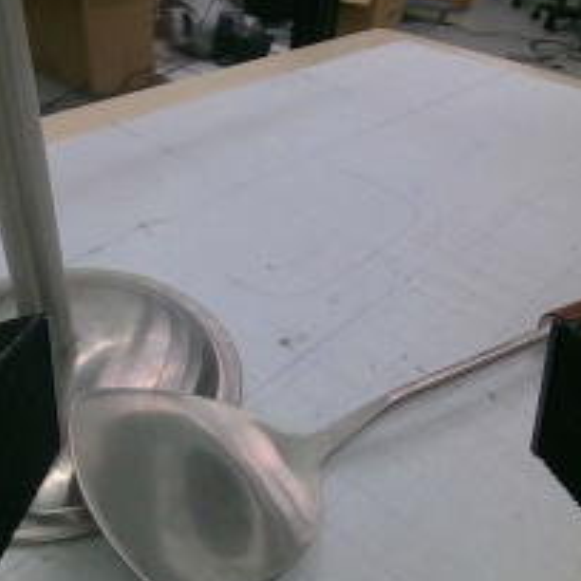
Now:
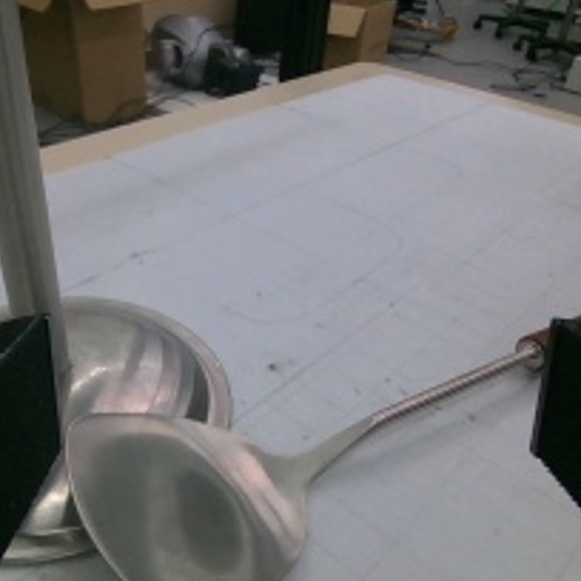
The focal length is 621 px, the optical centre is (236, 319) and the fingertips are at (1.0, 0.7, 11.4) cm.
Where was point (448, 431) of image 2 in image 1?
[467, 410]
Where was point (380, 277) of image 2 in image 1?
[396, 250]
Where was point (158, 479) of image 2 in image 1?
[165, 458]
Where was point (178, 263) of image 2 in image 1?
[186, 234]
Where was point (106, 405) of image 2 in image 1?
[112, 380]
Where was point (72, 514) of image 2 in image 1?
[75, 493]
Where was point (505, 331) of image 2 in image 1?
[526, 308]
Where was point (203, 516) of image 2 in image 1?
[212, 497]
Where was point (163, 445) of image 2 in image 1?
[171, 423]
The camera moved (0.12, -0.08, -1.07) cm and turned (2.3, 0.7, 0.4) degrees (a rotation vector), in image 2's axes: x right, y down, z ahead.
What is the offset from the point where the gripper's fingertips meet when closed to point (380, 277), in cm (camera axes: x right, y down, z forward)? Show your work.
Same point in image 1: (396, 250)
Lens distortion: small
With the camera's turn undone = (396, 250) rotated by (-2.3, -0.7, -0.4) degrees = (387, 274)
Disparity in x = 387 − 380 = 7 px, too small to triangulate
Depth by eye ≈ 35.5 cm
Right of the camera = (x − centre x) × depth ÷ focal length = (380 − 236) × 35.5 ÷ 621 = 8.2 cm
Down from the camera = (y − centre y) × depth ÷ focal length = (277 − 319) × 35.5 ÷ 621 = -2.4 cm
Offset = (right, down, depth) − fingertips = (8.2, -2.4, 35.5) − (1.0, 0.7, 11.4) = (7.2, -3.1, 24.1) cm
If I closed now, would that point be between the fingertips? no
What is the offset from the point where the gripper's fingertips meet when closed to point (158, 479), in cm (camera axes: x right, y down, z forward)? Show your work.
Same point in image 1: (165, 458)
Lens distortion: small
With the camera's turn undone = (165, 458) rotated by (-2.3, -0.7, -0.4) degrees = (158, 485)
Disparity in y = 485 − 479 = 6 px, too small to triangulate
Depth by eye ≈ 19.4 cm
Right of the camera = (x − centre x) × depth ÷ focal length = (158 − 236) × 19.4 ÷ 621 = -2.4 cm
Down from the camera = (y − centre y) × depth ÷ focal length = (479 − 319) × 19.4 ÷ 621 = 5.0 cm
Offset = (right, down, depth) − fingertips = (-2.4, 5.0, 19.4) − (1.0, 0.7, 11.4) = (-3.4, 4.3, 8.0) cm
If I closed now, would that point be between the fingertips? no
